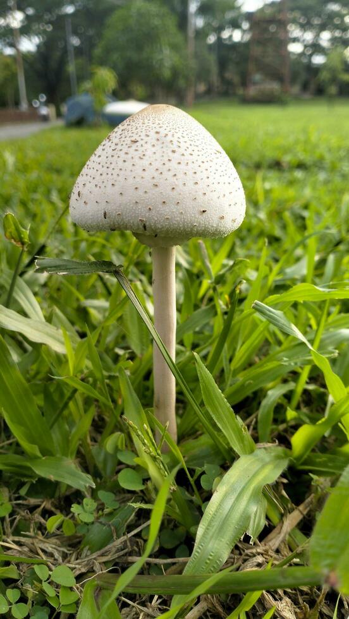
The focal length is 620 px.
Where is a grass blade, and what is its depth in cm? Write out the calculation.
Location: (219, 582)
Opposite edges: (101, 586), (321, 578)
Size in pixels = sqrt((321 - 101)**2 + (586 - 578)**2) = 220 px
Actual size ~ 7.6 cm
Depth = focal length * actual size / size in pixels = 620 * 7.6 / 220 = 21.4 cm
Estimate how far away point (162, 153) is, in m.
0.251
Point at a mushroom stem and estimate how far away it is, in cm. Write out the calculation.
Location: (165, 335)
Opposite edges: (163, 247), (174, 439)
Size in pixels = sqrt((174 - 163)**2 + (439 - 247)**2) = 192 px
Actual size ~ 8.8 cm
Depth = focal length * actual size / size in pixels = 620 * 8.8 / 192 = 28.4 cm
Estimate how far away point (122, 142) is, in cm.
25.8
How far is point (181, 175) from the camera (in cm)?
24.8
